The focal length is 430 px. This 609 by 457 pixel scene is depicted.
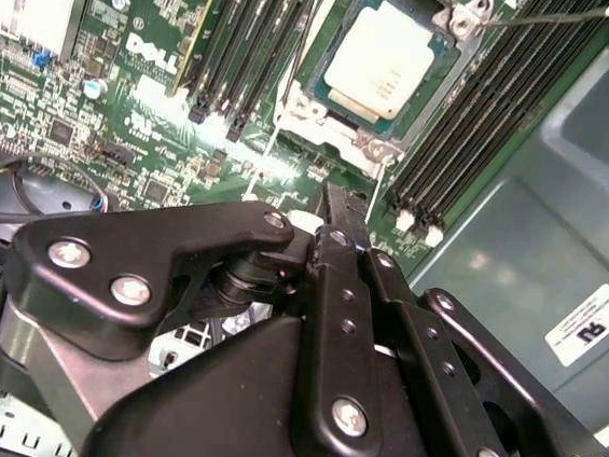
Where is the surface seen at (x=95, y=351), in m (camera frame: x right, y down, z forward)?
(-0.033, 0.019, 0.066)

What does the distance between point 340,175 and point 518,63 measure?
4.14 inches

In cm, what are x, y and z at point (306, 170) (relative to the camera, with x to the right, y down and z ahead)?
(0.1, -3.3, 24.2)

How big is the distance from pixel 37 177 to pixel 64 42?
0.097 meters

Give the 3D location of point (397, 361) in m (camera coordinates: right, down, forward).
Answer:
(0.020, 0.029, 0.093)

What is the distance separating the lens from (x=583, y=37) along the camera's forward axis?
0.203 m

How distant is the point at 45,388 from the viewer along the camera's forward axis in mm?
67

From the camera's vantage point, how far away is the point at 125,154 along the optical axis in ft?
0.782

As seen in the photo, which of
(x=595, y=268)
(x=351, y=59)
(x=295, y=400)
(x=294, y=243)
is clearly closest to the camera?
(x=295, y=400)

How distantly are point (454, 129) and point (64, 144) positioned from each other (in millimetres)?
215

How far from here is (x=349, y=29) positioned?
19.9 cm

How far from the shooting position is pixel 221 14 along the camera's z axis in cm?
19.9

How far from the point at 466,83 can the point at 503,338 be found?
126 mm

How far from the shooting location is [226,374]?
0.222 feet

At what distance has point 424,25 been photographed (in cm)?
20.1

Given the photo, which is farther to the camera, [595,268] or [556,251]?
[556,251]

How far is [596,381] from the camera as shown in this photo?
13.9 cm

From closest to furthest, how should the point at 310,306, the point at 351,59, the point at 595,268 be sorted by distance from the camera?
the point at 310,306 < the point at 595,268 < the point at 351,59

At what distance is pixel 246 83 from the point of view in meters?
0.217

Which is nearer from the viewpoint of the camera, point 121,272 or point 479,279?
point 121,272

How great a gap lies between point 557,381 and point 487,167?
0.123 meters
